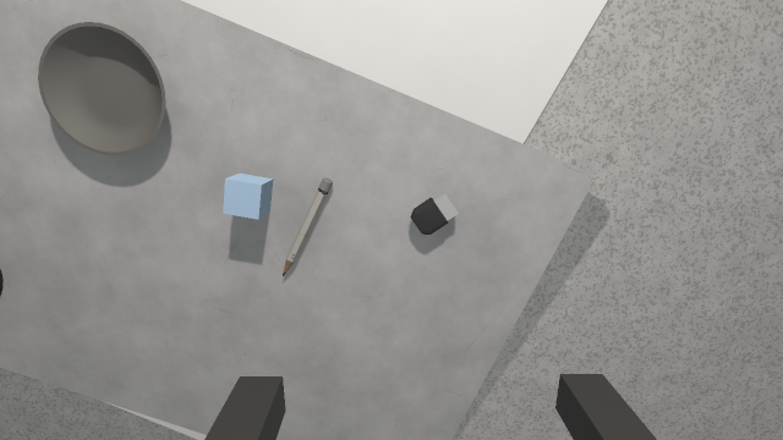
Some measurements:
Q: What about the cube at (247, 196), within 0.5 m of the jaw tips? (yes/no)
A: Yes.
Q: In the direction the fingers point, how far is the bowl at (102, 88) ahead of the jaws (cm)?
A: Roughly 26.2 cm.
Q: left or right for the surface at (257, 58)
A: Left.
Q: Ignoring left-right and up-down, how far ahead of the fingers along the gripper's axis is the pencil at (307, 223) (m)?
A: Roughly 0.251 m.
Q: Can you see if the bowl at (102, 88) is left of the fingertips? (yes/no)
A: Yes.
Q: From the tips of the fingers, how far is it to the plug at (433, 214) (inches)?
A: Roughly 9.5 in.
